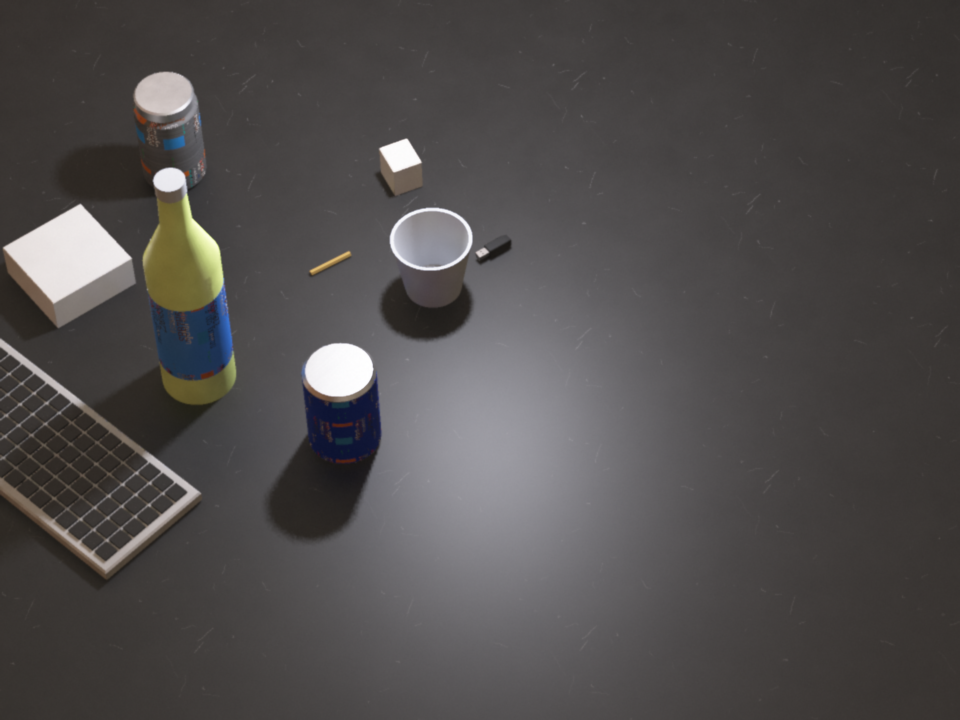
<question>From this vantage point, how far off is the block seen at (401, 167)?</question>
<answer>3.21 m</answer>
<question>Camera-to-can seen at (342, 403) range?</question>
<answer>2.94 m</answer>
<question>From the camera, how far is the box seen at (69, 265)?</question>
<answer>3.14 m</answer>
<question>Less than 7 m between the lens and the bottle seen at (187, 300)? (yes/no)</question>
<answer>yes</answer>
